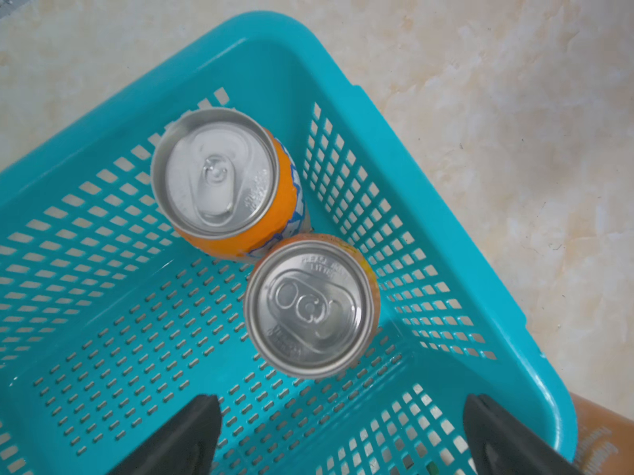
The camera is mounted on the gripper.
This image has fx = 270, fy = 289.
In the left-right direction, the basket seen at (431, 222) is displaced from the claw by 4.5 centimeters to the right.
The along-axis distance from the fingertips to the basket seen at (431, 222) works out to 5.4 centimeters.
To be aimed dead at the basket seen at (431, 222), I should move in my camera view up.
